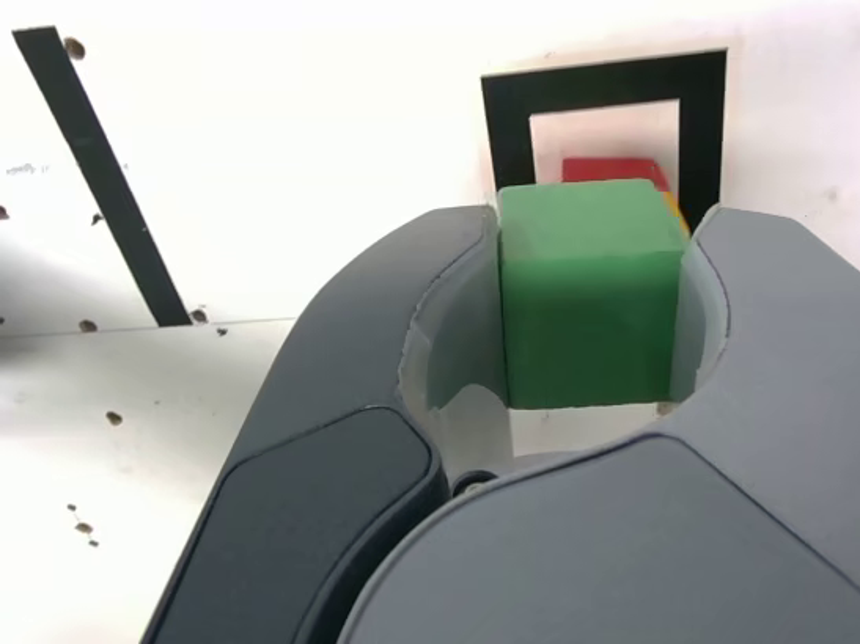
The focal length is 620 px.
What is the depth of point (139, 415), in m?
0.358
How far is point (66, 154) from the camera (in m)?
0.278
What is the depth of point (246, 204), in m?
0.285
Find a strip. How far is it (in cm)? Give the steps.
Position in the image: (102, 175)
Opposite edges: (33, 31), (179, 325)
Apparent size = √((179 - 33)² + (325 - 31)²) = 328 px
Real size ≈ 14.8 cm
Distance = focal length · real size / apparent size = 620 · 14.8 / 328 = 28.0 cm
